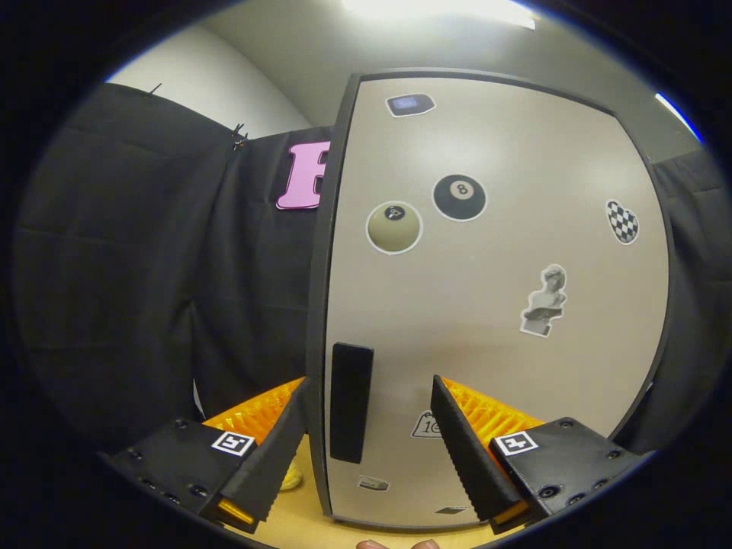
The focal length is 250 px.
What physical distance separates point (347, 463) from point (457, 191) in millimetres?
313

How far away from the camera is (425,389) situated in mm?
174

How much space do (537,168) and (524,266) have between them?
103 mm

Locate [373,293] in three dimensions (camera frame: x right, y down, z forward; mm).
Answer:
(6, 17, 190)

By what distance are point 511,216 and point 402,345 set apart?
145 mm

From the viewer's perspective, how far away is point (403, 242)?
18.5 cm

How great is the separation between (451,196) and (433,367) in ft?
0.509

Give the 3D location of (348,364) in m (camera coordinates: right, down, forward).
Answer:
(-0.015, 0.082, 0.184)

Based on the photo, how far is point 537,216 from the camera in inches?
6.14

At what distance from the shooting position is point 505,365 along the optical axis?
0.158 meters

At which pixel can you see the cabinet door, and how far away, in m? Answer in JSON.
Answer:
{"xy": [493, 320], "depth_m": 0.164}

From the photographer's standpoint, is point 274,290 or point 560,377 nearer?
point 560,377

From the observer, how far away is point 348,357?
0.605 feet

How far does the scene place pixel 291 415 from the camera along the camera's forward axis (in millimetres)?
100

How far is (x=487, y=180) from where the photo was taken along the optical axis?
6.65 inches

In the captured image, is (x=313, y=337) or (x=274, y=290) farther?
(x=274, y=290)

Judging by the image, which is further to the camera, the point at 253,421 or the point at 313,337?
the point at 313,337

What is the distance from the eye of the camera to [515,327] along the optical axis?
158 mm
